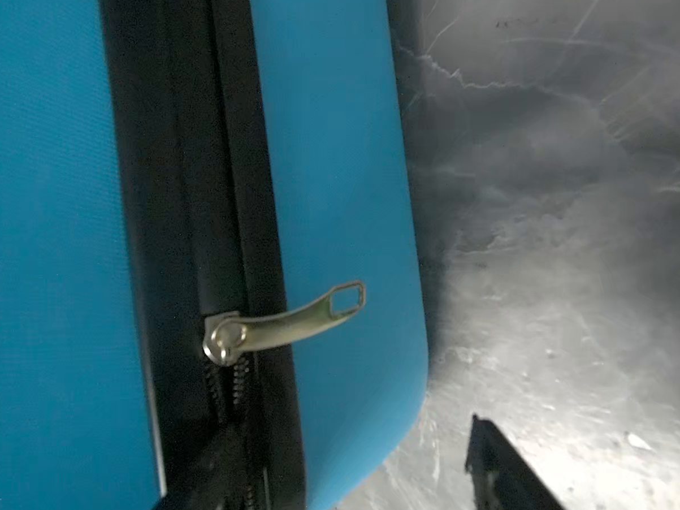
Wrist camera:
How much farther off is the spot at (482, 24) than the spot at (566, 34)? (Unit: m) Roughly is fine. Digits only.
0.02

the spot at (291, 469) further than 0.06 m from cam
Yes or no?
Yes

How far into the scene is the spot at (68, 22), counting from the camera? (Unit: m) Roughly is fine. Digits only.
0.08

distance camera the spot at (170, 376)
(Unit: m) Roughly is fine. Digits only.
0.08

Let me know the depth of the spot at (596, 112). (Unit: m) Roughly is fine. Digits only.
0.12

